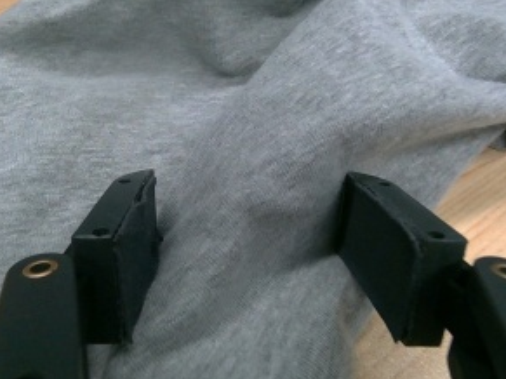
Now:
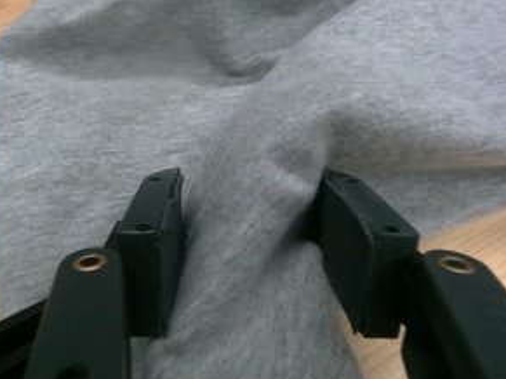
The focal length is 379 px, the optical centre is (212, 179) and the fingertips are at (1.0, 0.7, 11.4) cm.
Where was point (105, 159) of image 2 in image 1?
[84, 157]
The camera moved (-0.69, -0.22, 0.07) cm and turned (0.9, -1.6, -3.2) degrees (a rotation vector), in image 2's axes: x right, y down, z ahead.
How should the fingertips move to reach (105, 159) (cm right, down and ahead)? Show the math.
In image 1: (84, 157)
Lens distortion: small
With the camera's turn undone = (84, 157) rotated by (-0.9, 1.6, 3.2) degrees = (97, 156)
Shift in x = 97 - 105 = -8 px, too small to triangulate
Depth ~ 10.6 cm
Right of the camera = (x - centre x) * depth / focal length = (105 - 212) * 10.6 / 379 = -3.0 cm
Down from the camera = (y - centre y) * depth / focal length = (159 - 179) * 10.6 / 379 = -0.6 cm
From the fingertips = (right, down, depth) - fingertips = (-3.0, -0.6, 10.6) - (1.0, 0.7, 11.4) = (-4.0, -1.3, -0.8) cm
Is that point where the fingertips would close? maybe
